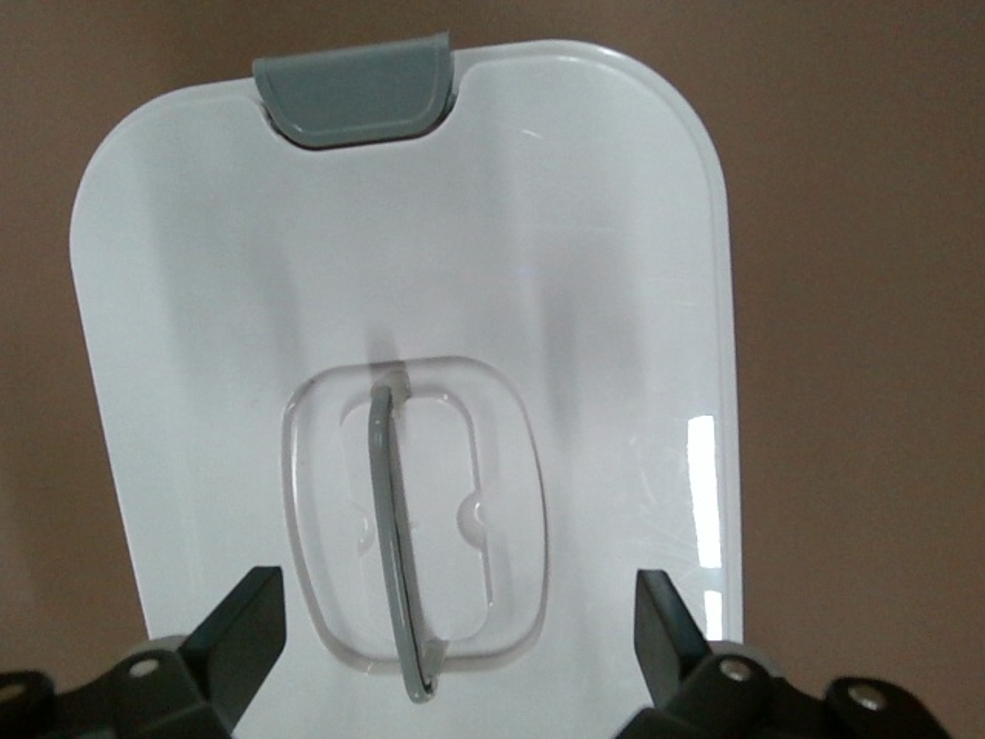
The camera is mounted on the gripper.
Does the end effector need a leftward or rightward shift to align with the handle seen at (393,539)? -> left
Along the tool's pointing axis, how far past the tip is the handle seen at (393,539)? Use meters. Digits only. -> 0.051
